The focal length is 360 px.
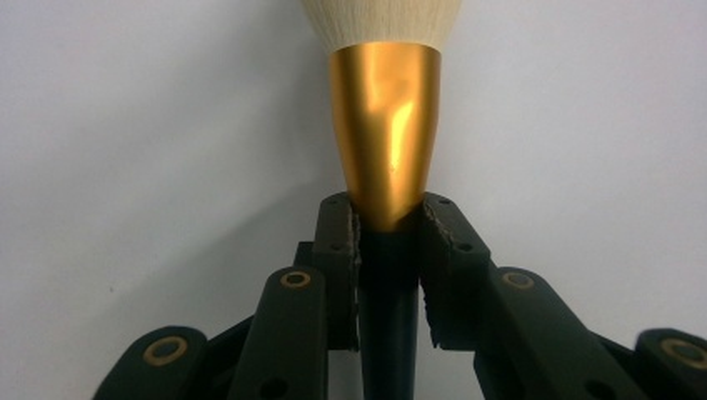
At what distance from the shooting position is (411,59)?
75mm

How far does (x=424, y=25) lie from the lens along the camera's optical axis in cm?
7.5

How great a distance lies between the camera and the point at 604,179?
0.454 feet

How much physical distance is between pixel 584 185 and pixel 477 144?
4.4 cm

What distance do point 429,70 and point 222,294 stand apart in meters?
0.099

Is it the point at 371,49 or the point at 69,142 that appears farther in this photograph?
the point at 69,142

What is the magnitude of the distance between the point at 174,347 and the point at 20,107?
0.124 metres

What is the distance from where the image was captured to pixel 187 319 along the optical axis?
12.4 cm

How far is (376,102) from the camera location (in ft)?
0.248

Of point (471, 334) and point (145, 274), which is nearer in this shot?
point (471, 334)

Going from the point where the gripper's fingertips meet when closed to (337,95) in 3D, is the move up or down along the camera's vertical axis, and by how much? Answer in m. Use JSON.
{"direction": "up", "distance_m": 0.031}

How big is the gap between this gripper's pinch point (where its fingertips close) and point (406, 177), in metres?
0.036

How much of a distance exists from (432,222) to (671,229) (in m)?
0.120

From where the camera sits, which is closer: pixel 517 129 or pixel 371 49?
pixel 371 49

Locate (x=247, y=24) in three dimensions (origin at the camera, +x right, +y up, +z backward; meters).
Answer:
(-0.039, 0.065, -0.133)

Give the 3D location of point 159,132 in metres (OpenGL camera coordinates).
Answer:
(-0.069, 0.024, -0.128)

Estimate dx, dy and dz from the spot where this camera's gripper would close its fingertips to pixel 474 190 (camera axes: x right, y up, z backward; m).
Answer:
(0.035, 0.011, -0.021)

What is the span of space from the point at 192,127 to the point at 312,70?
0.157 ft

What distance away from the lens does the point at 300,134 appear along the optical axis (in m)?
0.132

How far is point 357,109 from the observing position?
0.077 metres

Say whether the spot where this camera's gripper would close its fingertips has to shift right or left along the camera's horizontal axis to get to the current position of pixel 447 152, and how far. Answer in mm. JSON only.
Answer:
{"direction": "right", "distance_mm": 25}

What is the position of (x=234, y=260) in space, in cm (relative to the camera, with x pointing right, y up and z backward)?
(-4.2, -2.1, -12.7)

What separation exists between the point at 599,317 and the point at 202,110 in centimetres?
16.5

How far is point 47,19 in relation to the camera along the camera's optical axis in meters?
0.129

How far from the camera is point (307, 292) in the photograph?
0.065 metres
